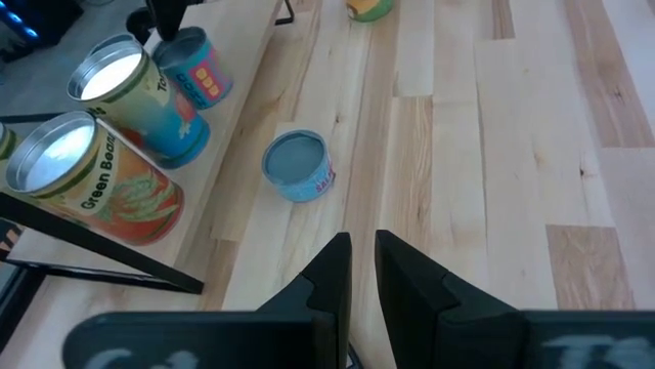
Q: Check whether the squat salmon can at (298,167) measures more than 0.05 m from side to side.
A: yep
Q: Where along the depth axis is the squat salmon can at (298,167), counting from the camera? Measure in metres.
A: 0.324 m
